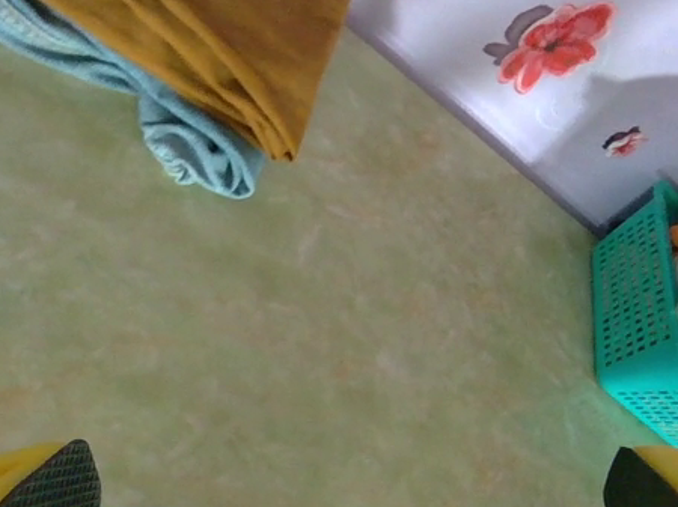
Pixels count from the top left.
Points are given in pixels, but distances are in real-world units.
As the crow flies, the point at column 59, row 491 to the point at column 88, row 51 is 0.30 metres.
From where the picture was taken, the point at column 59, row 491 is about 0.09 metres away.
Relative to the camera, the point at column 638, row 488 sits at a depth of 0.09 metres.
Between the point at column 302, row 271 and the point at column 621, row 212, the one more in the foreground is the point at column 302, row 271.
